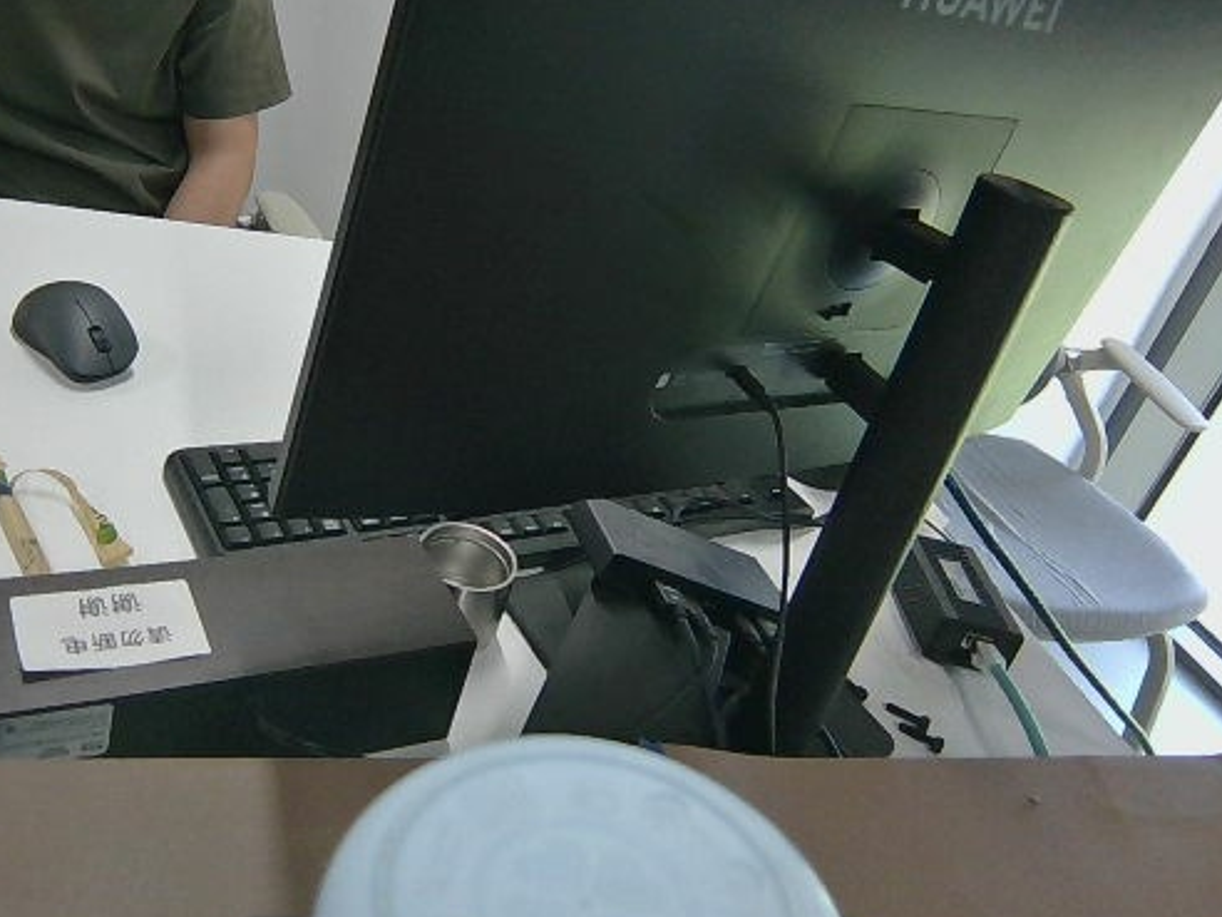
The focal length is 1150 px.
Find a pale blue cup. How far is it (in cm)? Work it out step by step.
Location: (577, 843)
Opposite edges: (341, 839), (788, 839)
Size in pixels = 788 - 341 = 447 px
Real size: about 6.1 cm
Depth = focal length * real size / size in pixels = 1150 * 6.1 / 447 = 15.7 cm
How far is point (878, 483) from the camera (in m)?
0.533
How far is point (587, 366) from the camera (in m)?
0.514
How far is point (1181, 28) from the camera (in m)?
0.575
